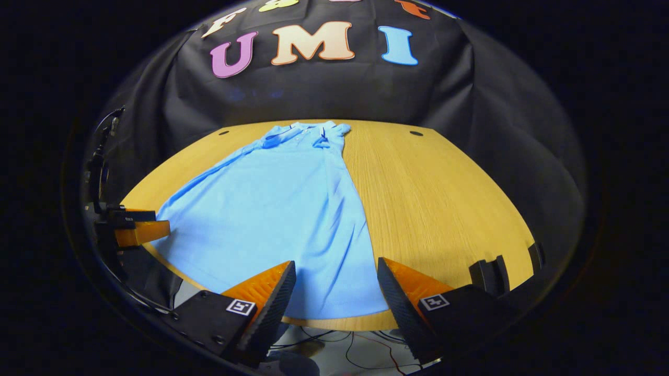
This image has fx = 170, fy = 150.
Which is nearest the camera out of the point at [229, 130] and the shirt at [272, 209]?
shirt at [272, 209]
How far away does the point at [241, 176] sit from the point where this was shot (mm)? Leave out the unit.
300
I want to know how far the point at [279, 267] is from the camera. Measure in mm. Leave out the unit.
129
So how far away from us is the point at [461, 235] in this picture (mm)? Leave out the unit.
193
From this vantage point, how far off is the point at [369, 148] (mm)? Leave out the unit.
417
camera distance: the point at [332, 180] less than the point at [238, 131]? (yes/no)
yes
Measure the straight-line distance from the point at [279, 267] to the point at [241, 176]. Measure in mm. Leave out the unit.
247
